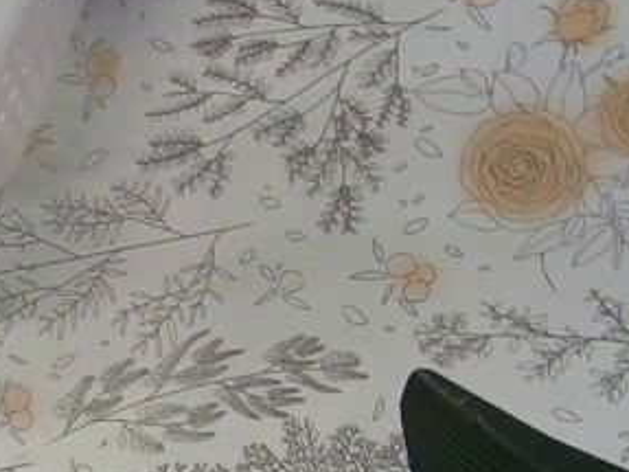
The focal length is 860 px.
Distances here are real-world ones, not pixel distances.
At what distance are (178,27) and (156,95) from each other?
0.092 feet

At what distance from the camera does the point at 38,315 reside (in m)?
0.301

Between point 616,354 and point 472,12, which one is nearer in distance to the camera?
point 616,354

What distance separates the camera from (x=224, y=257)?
0.301 m

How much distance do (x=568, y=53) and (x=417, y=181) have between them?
0.066 meters

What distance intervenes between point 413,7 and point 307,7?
0.037 meters

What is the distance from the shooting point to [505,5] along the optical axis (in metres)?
0.317

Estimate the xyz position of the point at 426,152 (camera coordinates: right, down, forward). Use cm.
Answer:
(3.7, -2.8, 30.6)

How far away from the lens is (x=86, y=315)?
30.0cm

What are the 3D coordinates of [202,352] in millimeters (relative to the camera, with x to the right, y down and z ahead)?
(-39, 40, 293)

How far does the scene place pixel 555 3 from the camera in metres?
0.316

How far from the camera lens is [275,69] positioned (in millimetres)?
318

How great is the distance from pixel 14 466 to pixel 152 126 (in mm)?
133

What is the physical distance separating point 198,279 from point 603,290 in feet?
0.429

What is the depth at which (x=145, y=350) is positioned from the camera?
0.966ft

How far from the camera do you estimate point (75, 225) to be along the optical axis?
0.309m

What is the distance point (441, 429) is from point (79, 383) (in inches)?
7.49

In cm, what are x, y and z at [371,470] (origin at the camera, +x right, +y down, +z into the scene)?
(1.7, 7.5, 27.9)

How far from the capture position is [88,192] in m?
0.312

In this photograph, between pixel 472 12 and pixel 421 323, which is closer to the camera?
pixel 421 323

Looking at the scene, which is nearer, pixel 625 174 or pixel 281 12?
pixel 625 174
